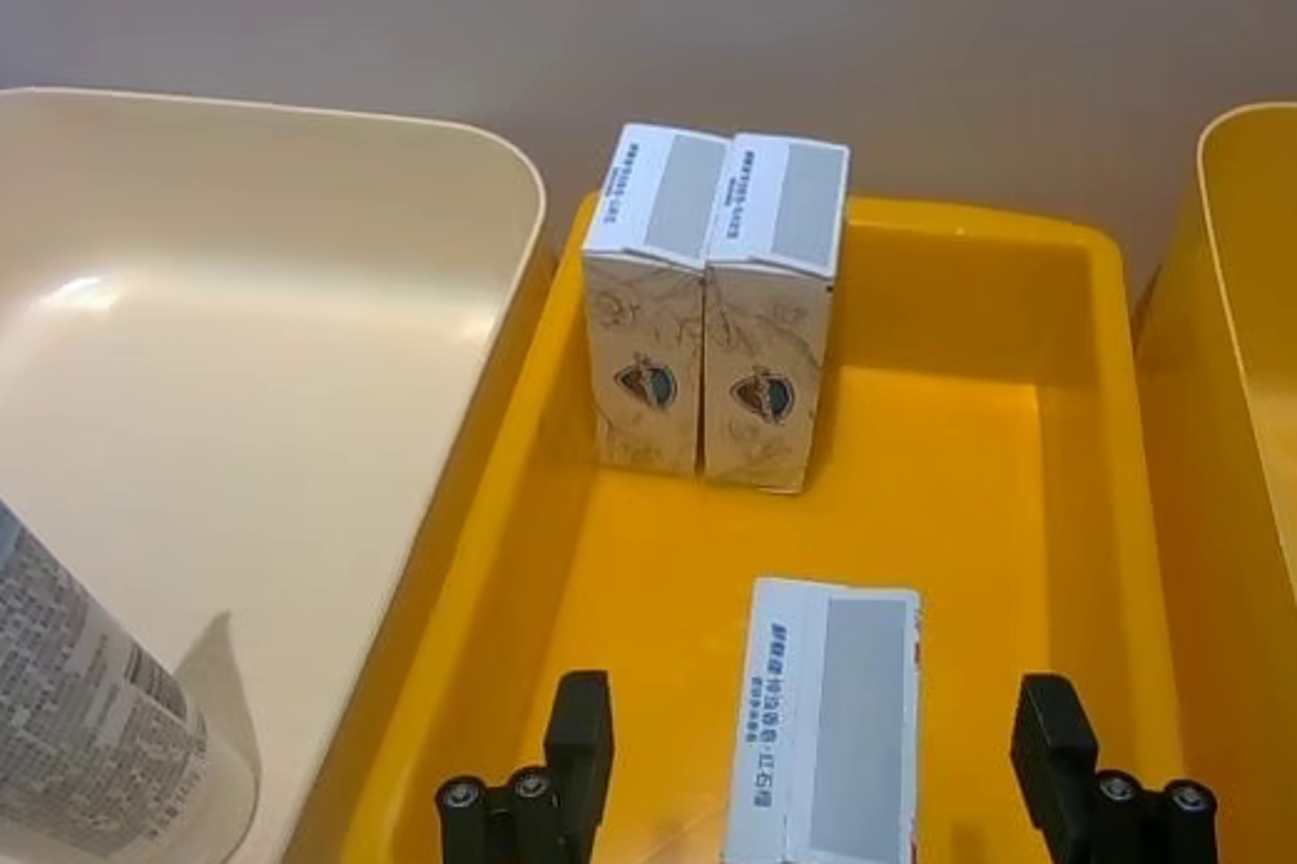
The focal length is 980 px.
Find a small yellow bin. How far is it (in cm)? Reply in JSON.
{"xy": [977, 481], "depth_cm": 35.1}
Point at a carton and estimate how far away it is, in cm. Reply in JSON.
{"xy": [782, 195], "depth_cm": 28.0}
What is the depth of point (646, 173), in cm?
28.8
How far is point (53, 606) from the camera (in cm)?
20.9
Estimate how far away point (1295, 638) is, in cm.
18.8
